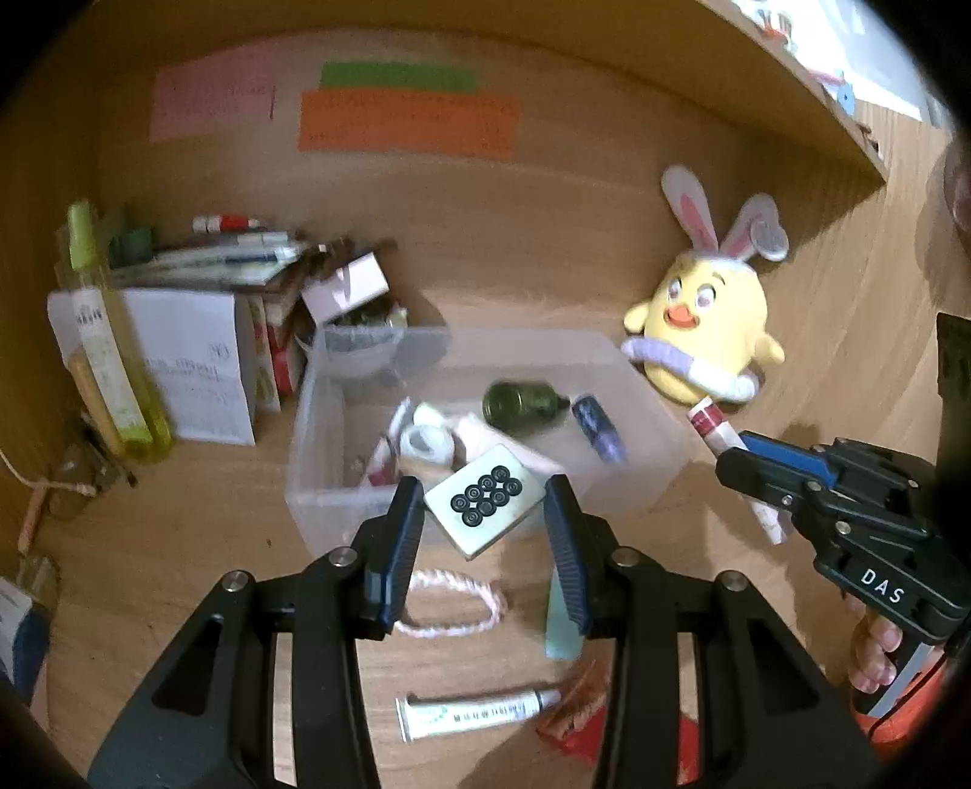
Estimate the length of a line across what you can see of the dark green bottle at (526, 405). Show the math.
True span ~ 3.9 cm
Edges: (526, 381), (526, 430)
Apparent span = 430 - 381 = 49 px
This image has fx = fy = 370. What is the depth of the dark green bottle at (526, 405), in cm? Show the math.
Distance from the camera = focal length * true span / apparent span = 370 * 3.9 / 49 = 29.4 cm
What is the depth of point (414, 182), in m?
0.31
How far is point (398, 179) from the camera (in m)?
0.31
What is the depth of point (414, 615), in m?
0.19
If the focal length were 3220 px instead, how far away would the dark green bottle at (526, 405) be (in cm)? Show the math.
Distance from the camera = focal length * true span / apparent span = 3220 * 3.9 / 49 = 256.3 cm
